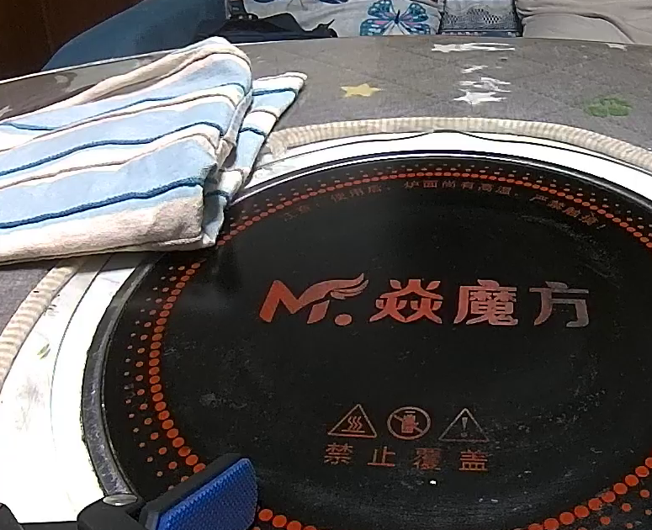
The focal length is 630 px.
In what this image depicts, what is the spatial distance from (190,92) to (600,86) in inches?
9.86

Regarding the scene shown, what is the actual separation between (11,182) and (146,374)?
0.172 metres

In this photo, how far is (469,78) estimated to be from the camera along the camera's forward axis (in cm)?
38.4

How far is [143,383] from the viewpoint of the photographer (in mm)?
197

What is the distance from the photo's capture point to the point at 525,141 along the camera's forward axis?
11.89 inches

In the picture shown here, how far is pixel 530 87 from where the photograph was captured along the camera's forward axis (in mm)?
364

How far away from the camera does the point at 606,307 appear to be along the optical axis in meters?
0.194

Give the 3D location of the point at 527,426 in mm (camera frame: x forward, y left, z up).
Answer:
(159, -53, -44)

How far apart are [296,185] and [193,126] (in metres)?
0.057

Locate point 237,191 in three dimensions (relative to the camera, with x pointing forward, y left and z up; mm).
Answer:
(294, 42, 34)

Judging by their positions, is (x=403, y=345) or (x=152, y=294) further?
(x=152, y=294)

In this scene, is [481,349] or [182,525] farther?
[481,349]

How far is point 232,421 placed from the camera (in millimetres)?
179

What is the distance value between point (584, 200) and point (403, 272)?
0.298 ft

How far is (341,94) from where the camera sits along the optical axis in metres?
0.382

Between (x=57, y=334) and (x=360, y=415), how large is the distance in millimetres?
122

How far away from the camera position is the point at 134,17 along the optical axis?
4.661 feet

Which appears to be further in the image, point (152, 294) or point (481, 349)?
point (152, 294)

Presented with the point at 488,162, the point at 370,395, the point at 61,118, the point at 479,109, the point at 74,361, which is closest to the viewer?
the point at 370,395

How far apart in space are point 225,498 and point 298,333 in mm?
96

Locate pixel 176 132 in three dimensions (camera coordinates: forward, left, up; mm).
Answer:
(290, 73, 63)

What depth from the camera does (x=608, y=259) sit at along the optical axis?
0.215 m

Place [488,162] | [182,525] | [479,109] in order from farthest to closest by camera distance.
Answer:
1. [479,109]
2. [488,162]
3. [182,525]
